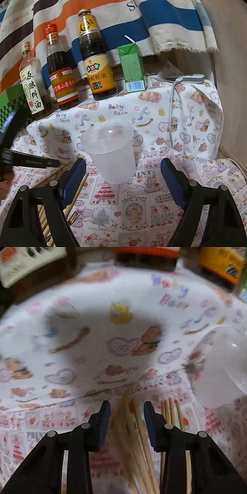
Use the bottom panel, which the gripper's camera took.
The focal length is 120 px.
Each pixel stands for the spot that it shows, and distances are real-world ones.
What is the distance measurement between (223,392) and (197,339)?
78 millimetres

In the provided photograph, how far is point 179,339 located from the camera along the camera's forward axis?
0.383 ft

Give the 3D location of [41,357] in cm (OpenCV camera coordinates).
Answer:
(-6.9, -1.1, 8.0)

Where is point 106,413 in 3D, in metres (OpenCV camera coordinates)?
(-0.016, 0.038, 0.100)

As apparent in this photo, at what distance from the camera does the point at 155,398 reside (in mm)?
166

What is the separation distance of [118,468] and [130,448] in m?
0.033

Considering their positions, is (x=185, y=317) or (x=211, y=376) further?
(x=211, y=376)

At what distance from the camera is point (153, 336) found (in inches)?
4.03

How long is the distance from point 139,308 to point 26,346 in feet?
0.286

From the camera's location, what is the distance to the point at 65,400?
0.163 metres

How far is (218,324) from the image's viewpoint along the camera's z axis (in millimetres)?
105

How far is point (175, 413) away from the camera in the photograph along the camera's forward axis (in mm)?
152

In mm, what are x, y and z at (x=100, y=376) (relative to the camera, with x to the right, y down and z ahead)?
(-27, 7, 135)

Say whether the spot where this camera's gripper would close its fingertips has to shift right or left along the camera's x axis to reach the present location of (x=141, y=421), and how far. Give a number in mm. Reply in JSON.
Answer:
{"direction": "right", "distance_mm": 23}

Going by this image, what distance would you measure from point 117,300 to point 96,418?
9.0cm

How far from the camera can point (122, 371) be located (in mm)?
140

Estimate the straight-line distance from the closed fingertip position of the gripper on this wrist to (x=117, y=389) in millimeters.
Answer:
47

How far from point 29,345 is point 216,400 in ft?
0.726

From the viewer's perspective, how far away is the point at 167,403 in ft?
0.527

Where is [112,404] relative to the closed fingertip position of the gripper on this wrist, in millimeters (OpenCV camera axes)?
(-18, 10, 34)

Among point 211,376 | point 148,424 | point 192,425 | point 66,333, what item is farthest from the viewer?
point 192,425

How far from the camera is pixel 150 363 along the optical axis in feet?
0.472

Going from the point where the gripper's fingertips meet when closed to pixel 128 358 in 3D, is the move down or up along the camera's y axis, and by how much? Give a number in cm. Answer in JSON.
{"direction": "up", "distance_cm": 5.1}

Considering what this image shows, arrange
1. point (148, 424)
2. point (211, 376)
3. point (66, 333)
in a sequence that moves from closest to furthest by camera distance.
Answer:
point (66, 333) → point (148, 424) → point (211, 376)

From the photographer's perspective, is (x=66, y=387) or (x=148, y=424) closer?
(x=148, y=424)

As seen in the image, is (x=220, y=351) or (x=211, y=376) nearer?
(x=220, y=351)

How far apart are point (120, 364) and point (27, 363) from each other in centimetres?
9.5
